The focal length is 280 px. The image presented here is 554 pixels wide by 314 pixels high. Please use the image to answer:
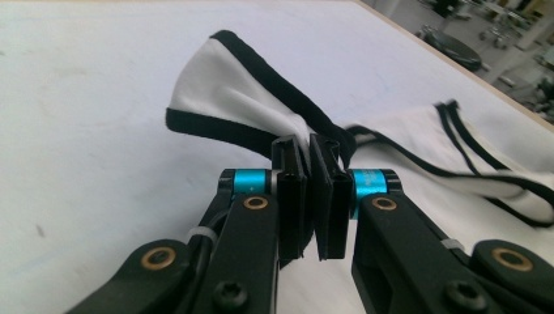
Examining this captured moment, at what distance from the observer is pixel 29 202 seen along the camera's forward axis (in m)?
0.122

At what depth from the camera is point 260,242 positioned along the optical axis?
0.197 ft

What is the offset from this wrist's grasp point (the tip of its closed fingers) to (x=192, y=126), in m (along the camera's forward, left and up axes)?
(0.011, 0.047, 0.021)

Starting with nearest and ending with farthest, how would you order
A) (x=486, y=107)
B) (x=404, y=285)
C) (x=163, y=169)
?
1. (x=404, y=285)
2. (x=163, y=169)
3. (x=486, y=107)

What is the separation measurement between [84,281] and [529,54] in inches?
120.54

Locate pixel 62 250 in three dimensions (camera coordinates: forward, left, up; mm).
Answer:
(114, 87, -38)

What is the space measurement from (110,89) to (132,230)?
0.335 ft

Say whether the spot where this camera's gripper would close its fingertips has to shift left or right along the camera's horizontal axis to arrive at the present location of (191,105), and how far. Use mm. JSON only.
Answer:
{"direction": "left", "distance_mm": 47}

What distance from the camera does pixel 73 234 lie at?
119 millimetres

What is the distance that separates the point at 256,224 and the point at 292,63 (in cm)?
24.0

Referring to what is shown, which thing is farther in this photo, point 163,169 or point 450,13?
point 450,13

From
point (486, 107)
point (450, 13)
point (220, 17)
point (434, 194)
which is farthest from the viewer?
point (450, 13)

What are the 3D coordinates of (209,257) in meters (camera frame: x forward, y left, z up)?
(0.065, 0.015, -0.023)

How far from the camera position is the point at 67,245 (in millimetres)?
116

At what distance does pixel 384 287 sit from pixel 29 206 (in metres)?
0.143

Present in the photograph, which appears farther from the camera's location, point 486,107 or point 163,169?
point 486,107

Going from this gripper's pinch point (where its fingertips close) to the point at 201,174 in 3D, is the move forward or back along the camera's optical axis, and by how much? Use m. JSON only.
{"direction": "forward", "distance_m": 0.047}

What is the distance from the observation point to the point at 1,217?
115mm

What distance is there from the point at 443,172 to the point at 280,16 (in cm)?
25.9

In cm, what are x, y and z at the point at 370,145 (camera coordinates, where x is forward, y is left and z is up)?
(22.9, -7.5, 0.9)

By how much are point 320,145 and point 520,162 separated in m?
0.312

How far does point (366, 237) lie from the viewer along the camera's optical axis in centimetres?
7.1

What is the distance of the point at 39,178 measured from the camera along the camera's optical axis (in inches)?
5.13

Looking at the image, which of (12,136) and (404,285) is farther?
(12,136)

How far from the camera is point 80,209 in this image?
12.7cm

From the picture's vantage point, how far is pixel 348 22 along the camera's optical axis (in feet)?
1.371

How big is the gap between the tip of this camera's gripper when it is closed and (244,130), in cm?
3.3
